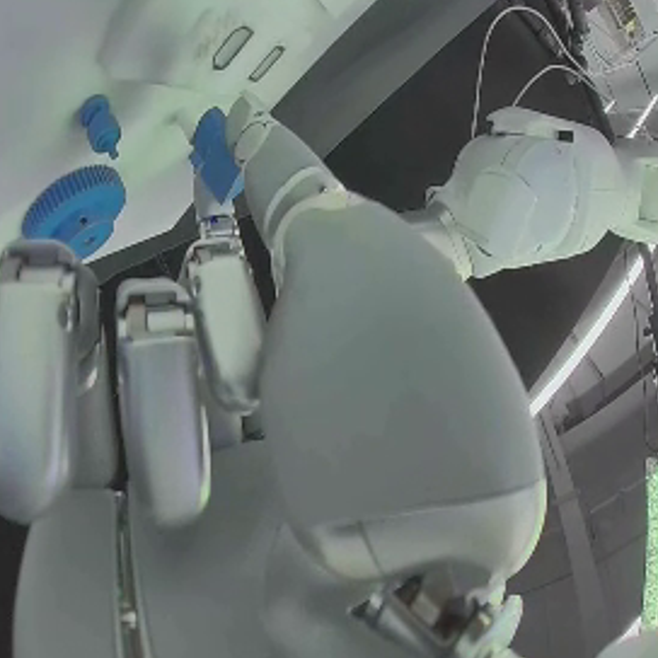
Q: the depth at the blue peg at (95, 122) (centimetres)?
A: around 9cm
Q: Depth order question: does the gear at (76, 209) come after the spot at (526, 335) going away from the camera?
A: no
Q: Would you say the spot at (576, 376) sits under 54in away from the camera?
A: no
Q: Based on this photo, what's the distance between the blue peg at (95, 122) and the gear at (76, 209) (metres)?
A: around 0.05m
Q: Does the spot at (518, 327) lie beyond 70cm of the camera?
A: yes
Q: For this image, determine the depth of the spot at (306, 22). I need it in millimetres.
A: around 148mm
